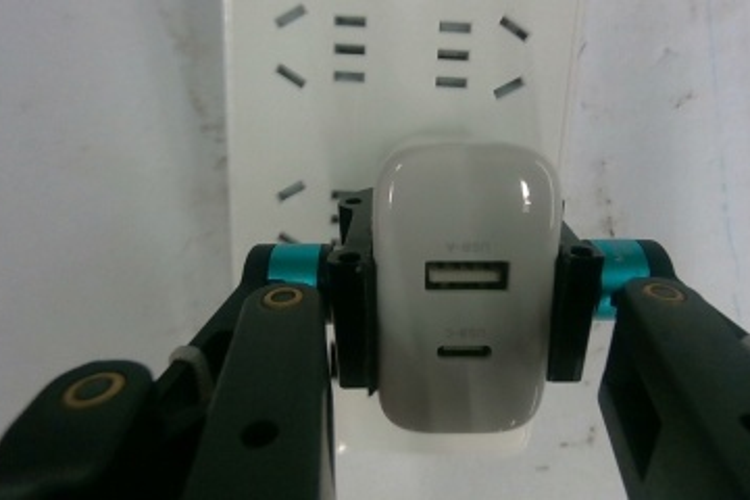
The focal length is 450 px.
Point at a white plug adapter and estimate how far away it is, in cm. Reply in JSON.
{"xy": [467, 196], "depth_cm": 8.3}
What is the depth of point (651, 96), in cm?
14.0
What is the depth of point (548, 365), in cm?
9.5
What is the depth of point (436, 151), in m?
0.08
